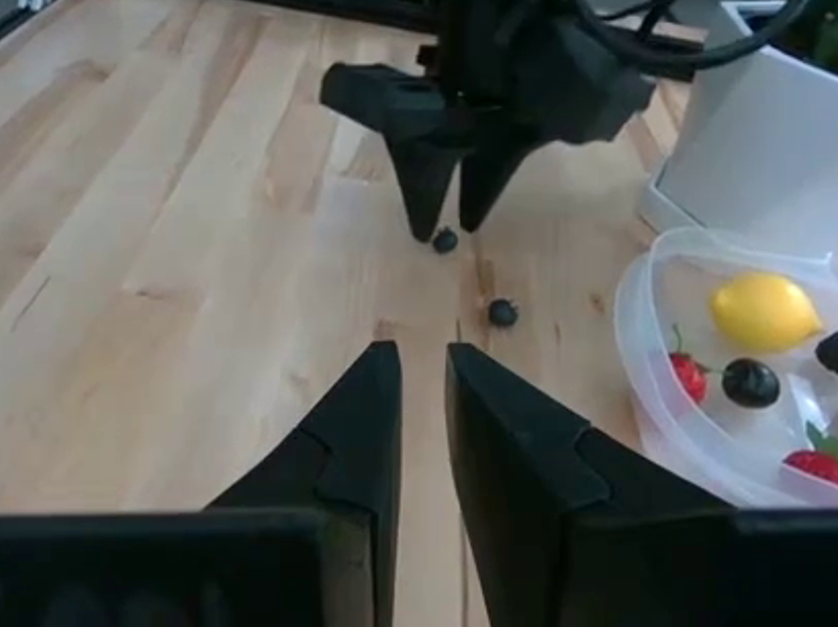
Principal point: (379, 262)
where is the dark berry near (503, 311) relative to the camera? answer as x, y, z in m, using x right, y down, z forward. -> 0.071, 0.028, 0.362
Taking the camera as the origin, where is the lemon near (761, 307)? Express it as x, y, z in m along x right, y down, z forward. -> 0.207, 0.026, 0.354
